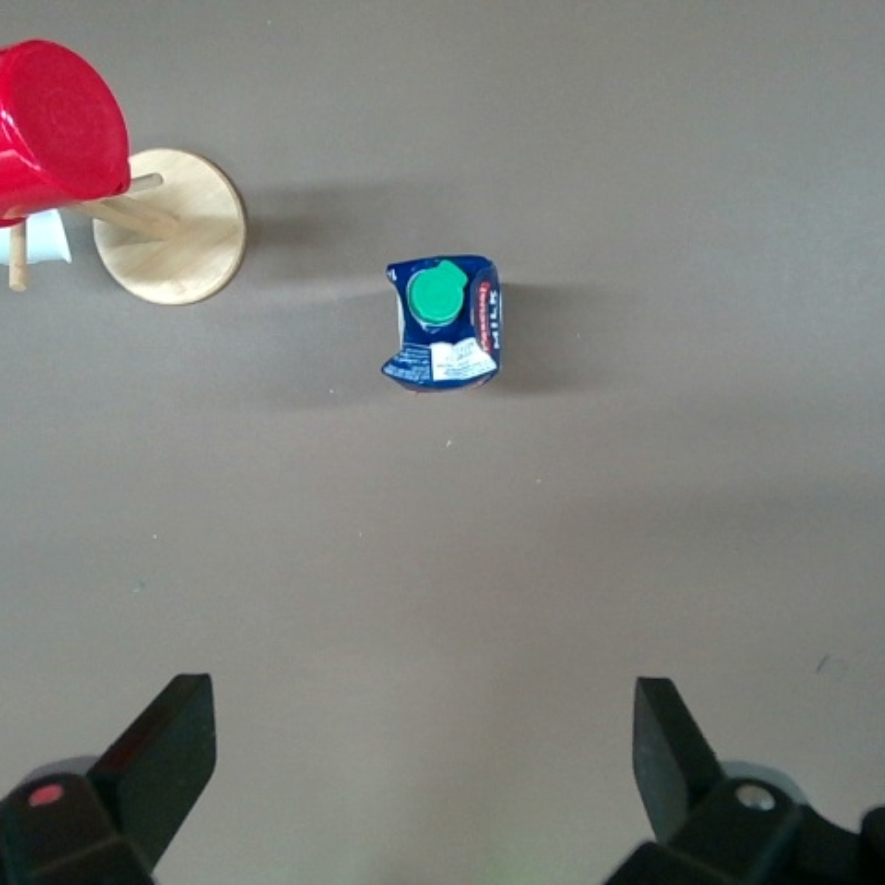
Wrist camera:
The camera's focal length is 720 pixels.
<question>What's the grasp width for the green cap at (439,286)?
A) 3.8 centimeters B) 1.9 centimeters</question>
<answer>A</answer>
